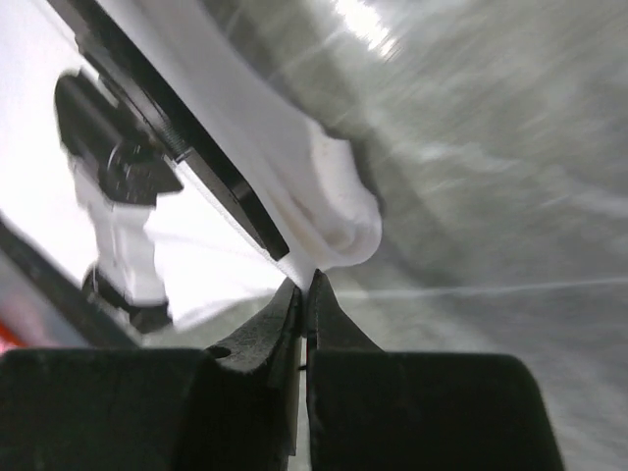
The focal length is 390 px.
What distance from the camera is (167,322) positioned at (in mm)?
249

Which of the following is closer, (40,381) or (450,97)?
(40,381)

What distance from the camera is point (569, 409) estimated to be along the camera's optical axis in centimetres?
15.7

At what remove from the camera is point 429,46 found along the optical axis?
11.5 cm

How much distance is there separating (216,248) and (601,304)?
157mm

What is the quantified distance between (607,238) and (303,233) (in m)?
0.101

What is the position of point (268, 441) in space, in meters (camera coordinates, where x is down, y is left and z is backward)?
(0.035, 0.009, -0.065)

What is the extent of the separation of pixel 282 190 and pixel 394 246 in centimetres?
5.2

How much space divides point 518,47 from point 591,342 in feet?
0.347

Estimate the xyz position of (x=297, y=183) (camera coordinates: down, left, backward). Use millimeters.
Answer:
(-20, 9, -152)

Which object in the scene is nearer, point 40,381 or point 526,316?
point 40,381

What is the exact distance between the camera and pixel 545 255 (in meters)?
0.130

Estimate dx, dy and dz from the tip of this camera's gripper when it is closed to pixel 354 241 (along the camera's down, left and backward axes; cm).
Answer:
(-1.5, -1.9, -1.0)

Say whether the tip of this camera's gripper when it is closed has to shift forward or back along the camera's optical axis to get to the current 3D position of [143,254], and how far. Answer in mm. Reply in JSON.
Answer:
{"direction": "forward", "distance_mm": 57}

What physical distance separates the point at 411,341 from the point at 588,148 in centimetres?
11.2

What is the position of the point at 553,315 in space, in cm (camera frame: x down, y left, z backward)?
(3.0, -8.5, -14.0)

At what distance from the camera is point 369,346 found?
0.081 meters

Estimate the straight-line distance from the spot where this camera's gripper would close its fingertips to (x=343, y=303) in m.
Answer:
0.051

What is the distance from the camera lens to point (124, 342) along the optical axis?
1.295ft

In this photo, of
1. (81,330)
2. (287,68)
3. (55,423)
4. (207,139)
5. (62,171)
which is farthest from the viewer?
(81,330)

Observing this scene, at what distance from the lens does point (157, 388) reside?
1.25 inches

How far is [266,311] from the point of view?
10.2 cm

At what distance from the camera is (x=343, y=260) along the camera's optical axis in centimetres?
16.4

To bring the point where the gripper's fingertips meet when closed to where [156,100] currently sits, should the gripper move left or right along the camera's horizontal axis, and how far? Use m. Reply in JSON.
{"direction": "left", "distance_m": 0.043}

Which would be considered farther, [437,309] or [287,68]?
[437,309]

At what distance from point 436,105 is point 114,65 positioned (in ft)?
0.323

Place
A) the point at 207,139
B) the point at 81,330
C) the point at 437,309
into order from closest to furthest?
the point at 207,139 < the point at 437,309 < the point at 81,330
